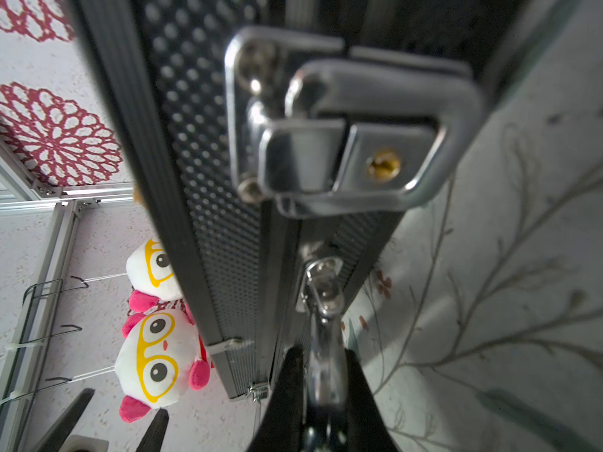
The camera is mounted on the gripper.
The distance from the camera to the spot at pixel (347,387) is 3 in.
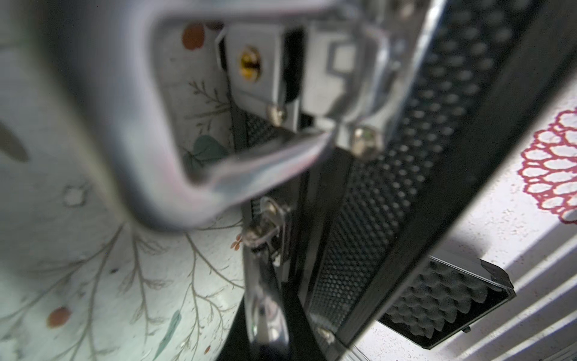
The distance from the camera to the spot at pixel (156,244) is 3 in.
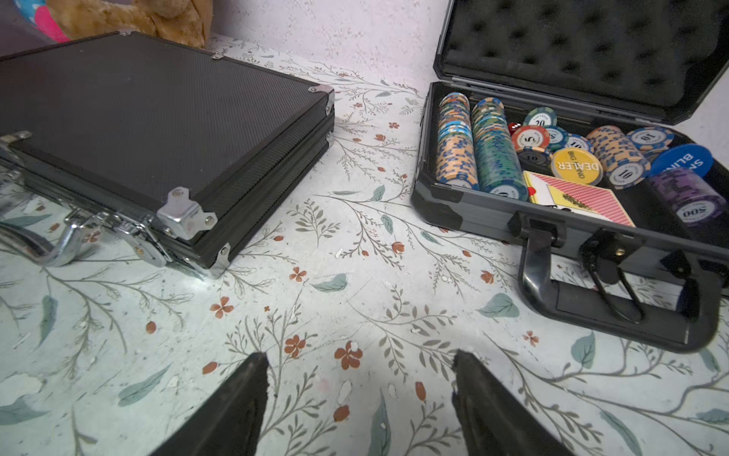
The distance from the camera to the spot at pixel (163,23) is 15 in.
